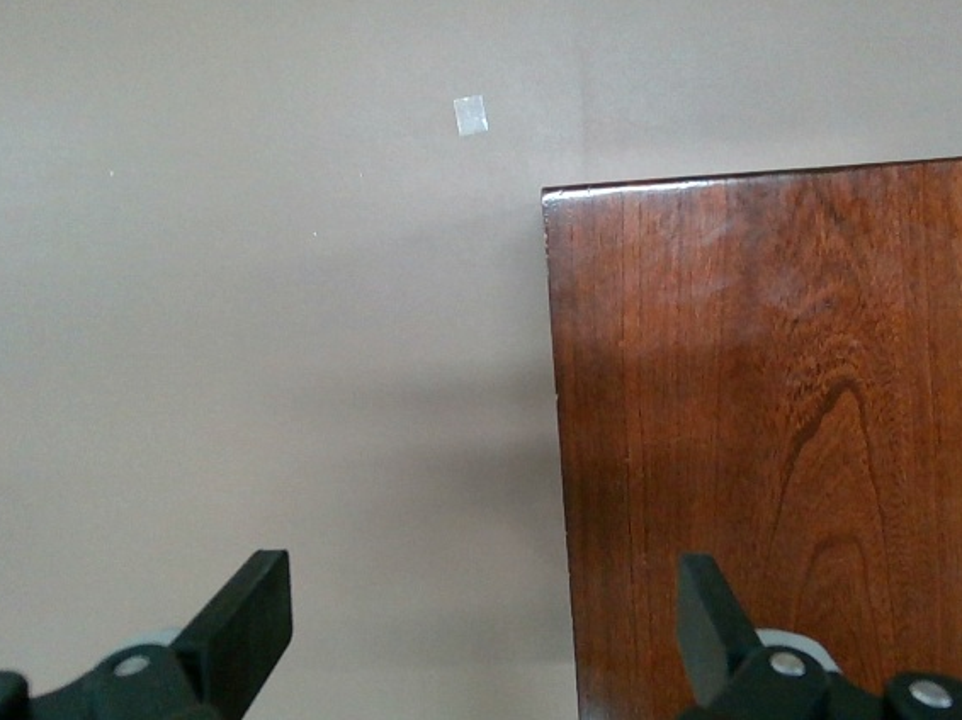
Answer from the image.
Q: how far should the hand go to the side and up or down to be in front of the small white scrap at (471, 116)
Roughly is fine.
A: Left: 4 cm, then up: 20 cm
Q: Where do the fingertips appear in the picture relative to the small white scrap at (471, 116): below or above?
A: Below
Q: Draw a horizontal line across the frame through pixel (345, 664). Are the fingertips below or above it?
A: Above
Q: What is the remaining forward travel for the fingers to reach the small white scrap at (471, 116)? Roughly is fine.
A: 40 cm
